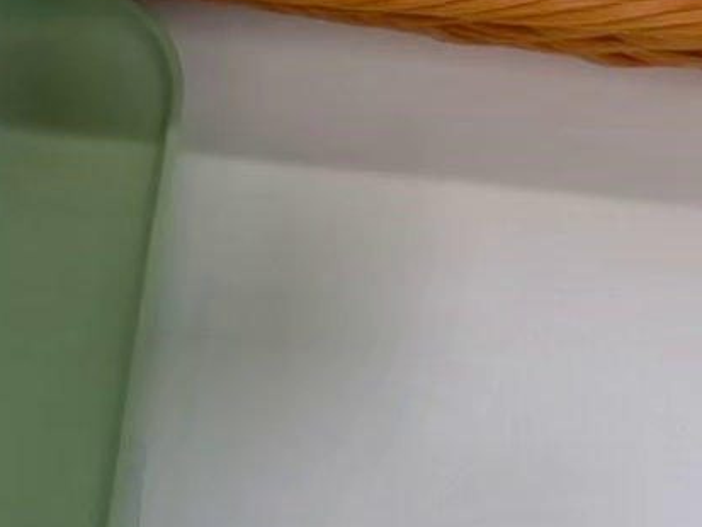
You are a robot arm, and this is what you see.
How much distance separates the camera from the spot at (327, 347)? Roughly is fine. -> I'd say 31 centimetres.
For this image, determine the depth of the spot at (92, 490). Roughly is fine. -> Roughly 29 centimetres.
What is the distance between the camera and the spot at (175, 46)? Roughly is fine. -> I'd estimate 33 centimetres.
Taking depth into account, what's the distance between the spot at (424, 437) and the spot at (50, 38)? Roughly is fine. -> Approximately 16 centimetres.
